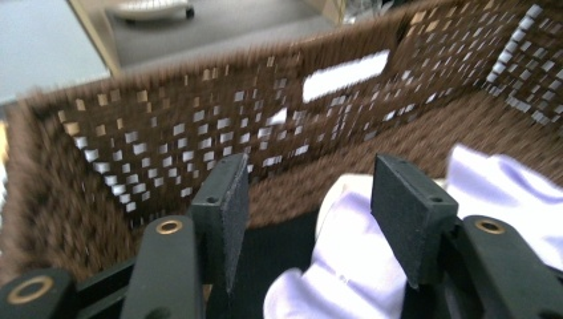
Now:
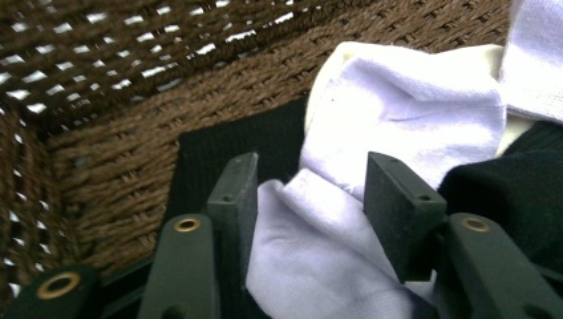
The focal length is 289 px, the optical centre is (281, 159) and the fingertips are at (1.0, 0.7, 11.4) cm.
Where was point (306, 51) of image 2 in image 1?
[317, 173]
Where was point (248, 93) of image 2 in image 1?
[275, 204]
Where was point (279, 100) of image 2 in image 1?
[297, 210]
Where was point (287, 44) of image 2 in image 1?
[303, 167]
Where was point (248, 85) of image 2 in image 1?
[276, 197]
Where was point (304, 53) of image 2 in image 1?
[316, 175]
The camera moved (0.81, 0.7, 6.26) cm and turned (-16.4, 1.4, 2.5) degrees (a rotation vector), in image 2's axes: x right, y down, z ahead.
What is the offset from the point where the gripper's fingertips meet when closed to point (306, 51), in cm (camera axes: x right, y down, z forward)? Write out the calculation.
Match in image 1: (317, 173)
Lens distortion: small
Without the rotation = (317, 173) rotated by (16.4, -1.4, -2.5) degrees = (309, 88)
Parallax in y = 88 - 51 = 37 px
Pixels from centre = 88 - 159 = -71 px
Depth = (focal length × move down - pixels from centre × move ahead) / parallax = (289 × 0.7 - (-71) × 6.26) / 37 = (202.3 - (-444.46)) / 37 = 646.76 / 37 = 17.5 cm
Right of the camera = (x - centre x) × depth / focal length = (306 - 281) × 17.5 / 289 = 1.5 cm
Down from the camera = (y - centre y) × depth / focal length = (51 - 159) × 17.5 / 289 = -6.5 cm
Offset = (right, down, depth) - fingertips = (1.5, -6.5, 17.5) - (1.0, 0.7, 11.4) = (0.5, -7.2, 6.1) cm
If I closed now, would that point be between the fingertips? no
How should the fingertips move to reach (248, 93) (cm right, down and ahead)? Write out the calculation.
Match in image 1: (275, 204)
Lens distortion: small
Without the rotation = (275, 204) rotated by (16.4, -1.4, -2.5) degrees = (268, 121)
Parallax in y = 121 - 93 = 28 px
Pixels from centre = 121 - 159 = -38 px
Depth = (focal length × move down - pixels from centre × move ahead) / parallax = (289 × 0.7 - (-38) × 6.26) / 28 = (202.3 - (-237.88)) / 28 = 440.18 / 28 = 15.7 cm
Right of the camera = (x - centre x) × depth / focal length = (248 - 281) × 15.7 / 289 = -1.8 cm
Down from the camera = (y - centre y) × depth / focal length = (93 - 159) × 15.7 / 289 = -3.6 cm
Offset = (right, down, depth) - fingertips = (-1.8, -3.6, 15.7) - (1.0, 0.7, 11.4) = (-2.8, -4.3, 4.3) cm
If I closed now, would that point be between the fingertips? no
